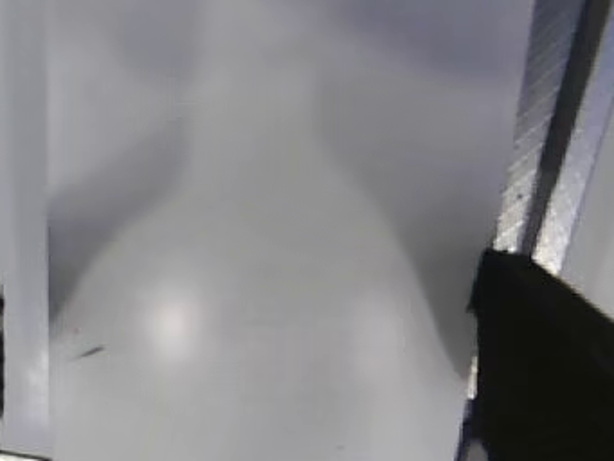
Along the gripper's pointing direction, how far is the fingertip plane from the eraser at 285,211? 0.009 m
